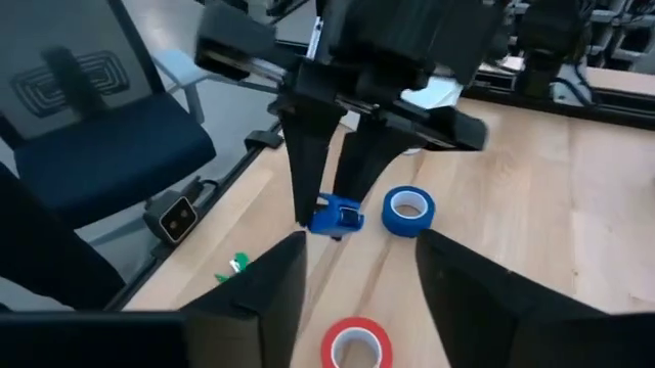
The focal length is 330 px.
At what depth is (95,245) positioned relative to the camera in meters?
1.336

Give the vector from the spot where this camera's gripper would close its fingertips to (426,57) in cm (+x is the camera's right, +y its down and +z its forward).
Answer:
(3.1, -7.3, 3.1)

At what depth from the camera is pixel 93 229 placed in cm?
138.3

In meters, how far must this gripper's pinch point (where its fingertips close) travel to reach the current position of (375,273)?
0.261

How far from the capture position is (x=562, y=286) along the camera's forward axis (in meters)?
0.334

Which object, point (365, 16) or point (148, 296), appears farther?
point (148, 296)

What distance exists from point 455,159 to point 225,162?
1448mm

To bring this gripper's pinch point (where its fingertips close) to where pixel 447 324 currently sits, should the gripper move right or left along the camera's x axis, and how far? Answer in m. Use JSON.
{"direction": "right", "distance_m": 0.020}

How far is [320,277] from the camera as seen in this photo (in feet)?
1.167

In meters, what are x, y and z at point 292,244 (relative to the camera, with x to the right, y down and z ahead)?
(-0.010, 0.016, 0.092)

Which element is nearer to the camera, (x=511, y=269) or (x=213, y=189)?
(x=511, y=269)

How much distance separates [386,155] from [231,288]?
14.8 centimetres

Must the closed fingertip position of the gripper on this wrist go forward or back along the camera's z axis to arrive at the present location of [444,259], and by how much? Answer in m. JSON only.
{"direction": "back", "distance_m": 0.026}

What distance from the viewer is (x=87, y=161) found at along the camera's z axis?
97.6 centimetres

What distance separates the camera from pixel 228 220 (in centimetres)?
41.8

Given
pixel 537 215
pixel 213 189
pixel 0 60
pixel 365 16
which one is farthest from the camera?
pixel 0 60

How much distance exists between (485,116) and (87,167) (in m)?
1.048

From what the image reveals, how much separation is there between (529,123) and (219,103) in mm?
1967

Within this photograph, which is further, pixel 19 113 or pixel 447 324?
pixel 19 113

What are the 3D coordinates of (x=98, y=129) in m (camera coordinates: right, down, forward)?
(-0.766, -0.190, 1.093)

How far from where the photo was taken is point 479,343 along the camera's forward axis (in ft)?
0.228

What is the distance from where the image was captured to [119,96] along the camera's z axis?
1176mm

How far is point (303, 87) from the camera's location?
16.8cm

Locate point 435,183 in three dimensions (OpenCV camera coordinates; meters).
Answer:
(0.142, -0.004, 0.442)

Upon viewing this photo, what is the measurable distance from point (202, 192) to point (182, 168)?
633mm

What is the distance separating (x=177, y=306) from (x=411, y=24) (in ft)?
1.114

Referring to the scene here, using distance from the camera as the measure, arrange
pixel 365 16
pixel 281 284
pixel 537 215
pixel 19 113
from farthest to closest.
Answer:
pixel 19 113, pixel 537 215, pixel 365 16, pixel 281 284
